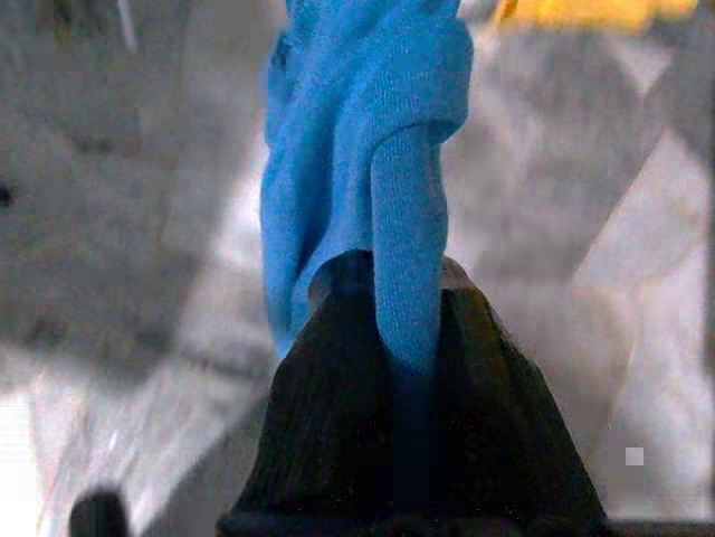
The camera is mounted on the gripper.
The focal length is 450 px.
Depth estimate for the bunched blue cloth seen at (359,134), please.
3.0 inches.
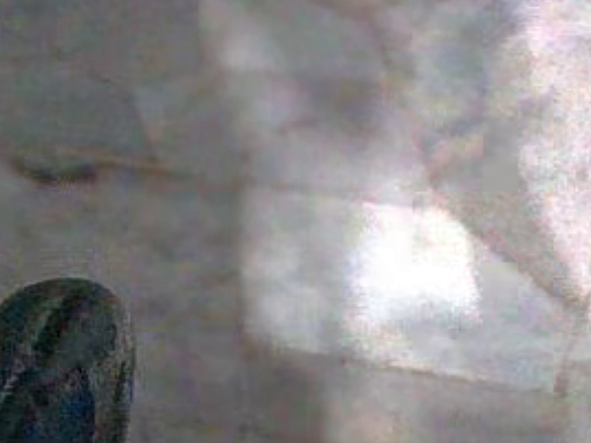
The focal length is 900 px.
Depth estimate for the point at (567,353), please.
29.5 inches.
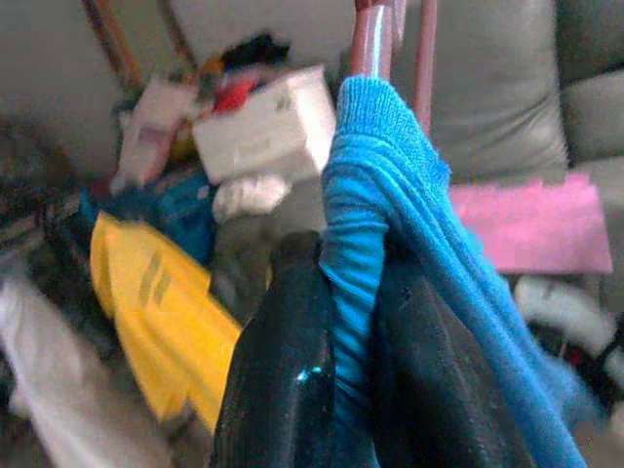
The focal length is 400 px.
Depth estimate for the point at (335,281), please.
2.9 inches.
